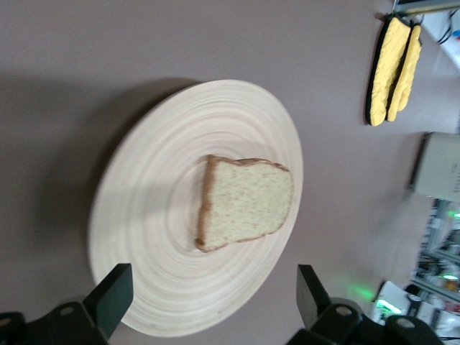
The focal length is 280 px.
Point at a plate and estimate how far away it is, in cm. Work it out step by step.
Pixel: (147, 201)
Edge pixels: (135, 328), (256, 85)
Apparent size = √((256 - 135)² + (328 - 85)²) = 271 px
True size ≈ 29.2 cm
Distance = focal length · true size / apparent size = 280 · 29.2 / 271 = 30.2 cm
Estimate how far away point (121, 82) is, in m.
0.250
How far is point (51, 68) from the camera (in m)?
0.211
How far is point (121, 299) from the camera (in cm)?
13.6
